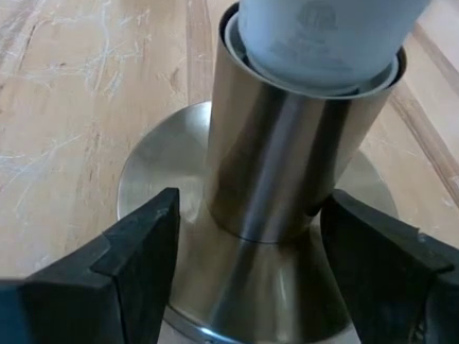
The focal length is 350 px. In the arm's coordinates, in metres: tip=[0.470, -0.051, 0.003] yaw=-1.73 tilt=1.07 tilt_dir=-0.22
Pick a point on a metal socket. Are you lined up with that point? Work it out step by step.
Metal socket: at (288, 164)
Going straight down, the gripper lands at: (249, 212)
Gap right in the image ≈ 0.002 m
Gap up in the image ≈ -0.007 m (measured parallel to the ground, though from here the point appears above the landing spot)
Image right, in the arm's axes = (cos(yaw), sin(yaw)) = (cos(-1.73), sin(-1.73)) = (-0.159, -0.987)
Image up, in the arm's axes = (-sin(yaw), cos(yaw)) = (0.987, -0.159)
Move = gap right × image right + gap up × image up = 0.002 × (-0.159, -0.987) + (-0.007) × (0.987, -0.159) = (-0.007, -0.001) m
New position = tip + move = (0.470, -0.051) + (-0.007, -0.001) = (0.463, -0.052) m
Distance to move = √((-0.007)² + (-0.001)²) = 0.007 m
Lined up (within 0.02 m)? 0.007 < 0.02, so yes
